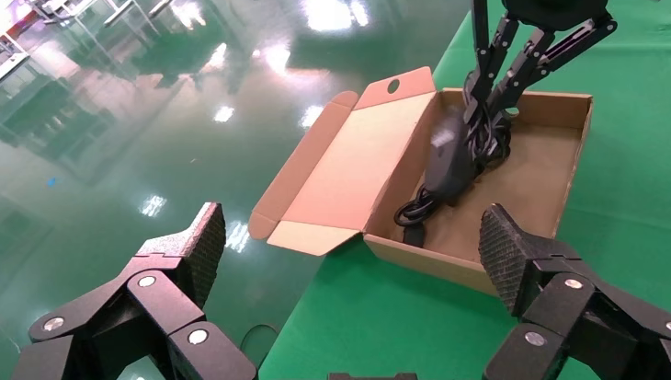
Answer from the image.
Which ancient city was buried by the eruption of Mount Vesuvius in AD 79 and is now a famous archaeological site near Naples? Pompeii was buried by the eruption of Mount Vesuvius in AD 79.
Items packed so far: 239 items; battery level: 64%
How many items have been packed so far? 239 items
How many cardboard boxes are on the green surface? One
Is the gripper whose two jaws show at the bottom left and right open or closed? The gripper is open, with its two jaws spread wide apart.
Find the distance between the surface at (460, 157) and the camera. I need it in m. 0.453
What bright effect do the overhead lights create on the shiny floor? Bright white reflections
